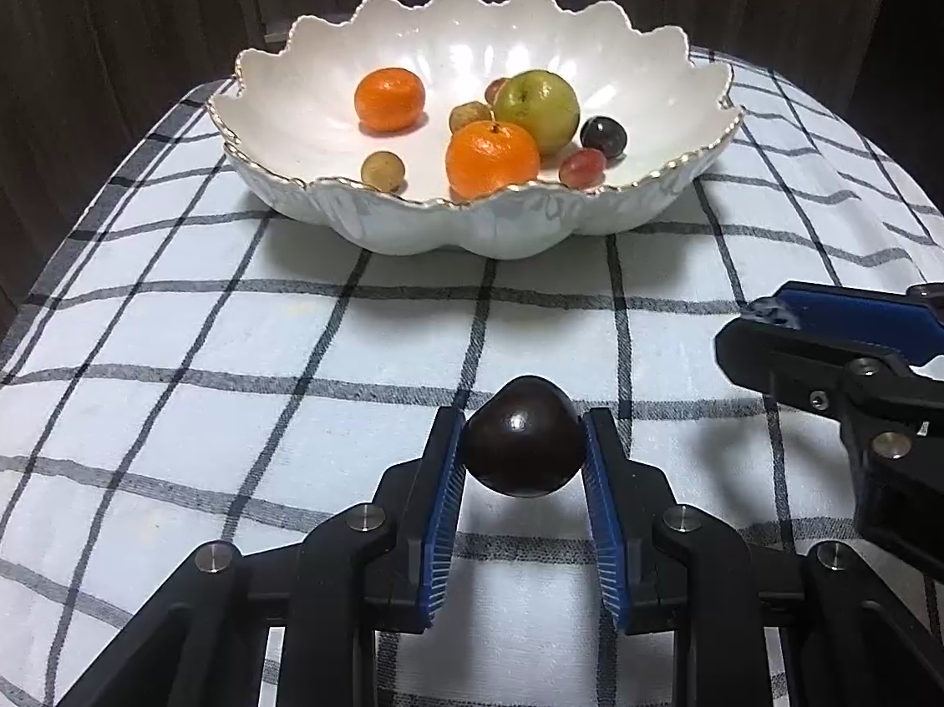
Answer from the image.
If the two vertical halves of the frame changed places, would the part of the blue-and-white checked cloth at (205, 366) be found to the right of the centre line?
Yes.
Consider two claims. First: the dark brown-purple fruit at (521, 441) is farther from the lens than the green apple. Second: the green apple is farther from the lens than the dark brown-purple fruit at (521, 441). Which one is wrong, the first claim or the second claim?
The first claim.
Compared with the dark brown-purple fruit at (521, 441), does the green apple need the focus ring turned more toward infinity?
Yes.
